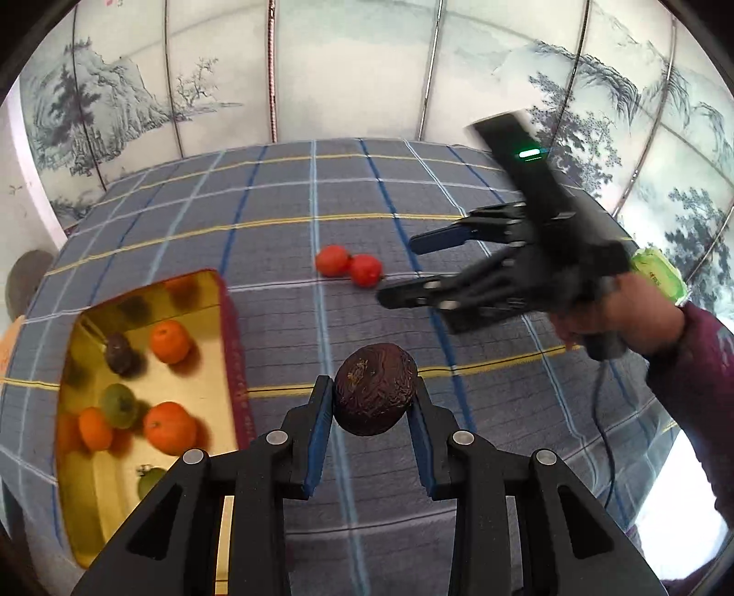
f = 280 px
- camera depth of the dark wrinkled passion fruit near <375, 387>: 0.099 m
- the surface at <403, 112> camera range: 0.775 m
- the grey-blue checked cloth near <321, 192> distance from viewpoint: 0.384 m
